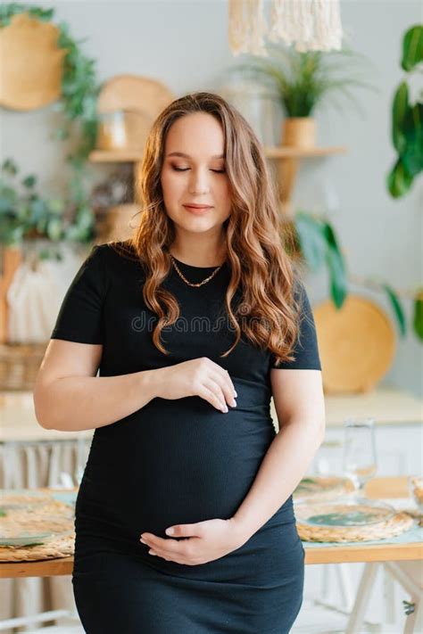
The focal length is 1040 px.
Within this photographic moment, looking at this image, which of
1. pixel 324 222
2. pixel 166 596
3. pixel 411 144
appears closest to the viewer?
pixel 166 596

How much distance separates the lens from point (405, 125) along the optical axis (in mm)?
3090

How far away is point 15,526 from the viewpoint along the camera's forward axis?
6.38 feet

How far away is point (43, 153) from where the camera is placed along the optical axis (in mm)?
4031

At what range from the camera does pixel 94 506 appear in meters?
1.70

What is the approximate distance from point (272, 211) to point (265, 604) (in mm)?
655

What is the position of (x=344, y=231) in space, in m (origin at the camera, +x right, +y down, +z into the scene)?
(0.53, -0.34, 4.10)

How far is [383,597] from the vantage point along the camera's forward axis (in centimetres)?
342

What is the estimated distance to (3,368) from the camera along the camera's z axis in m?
3.83

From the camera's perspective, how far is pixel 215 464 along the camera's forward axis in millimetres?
1668

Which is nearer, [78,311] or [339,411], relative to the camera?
[78,311]

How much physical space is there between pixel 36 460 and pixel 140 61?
1605 millimetres

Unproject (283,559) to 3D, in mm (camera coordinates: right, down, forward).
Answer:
(118, 398, 1701)

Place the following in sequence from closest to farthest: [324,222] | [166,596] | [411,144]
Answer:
[166,596]
[411,144]
[324,222]

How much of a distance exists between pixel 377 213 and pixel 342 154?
27 centimetres

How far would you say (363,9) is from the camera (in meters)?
4.01

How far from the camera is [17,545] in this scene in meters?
1.83

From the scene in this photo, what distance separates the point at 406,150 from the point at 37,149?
5.16 feet

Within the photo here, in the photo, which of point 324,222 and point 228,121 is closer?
point 228,121

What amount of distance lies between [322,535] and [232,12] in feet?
3.45

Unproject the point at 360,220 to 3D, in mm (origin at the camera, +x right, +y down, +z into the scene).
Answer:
(592, -381, 4102)

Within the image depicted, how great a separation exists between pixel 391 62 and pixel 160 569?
2.87m

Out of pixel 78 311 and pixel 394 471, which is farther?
pixel 394 471
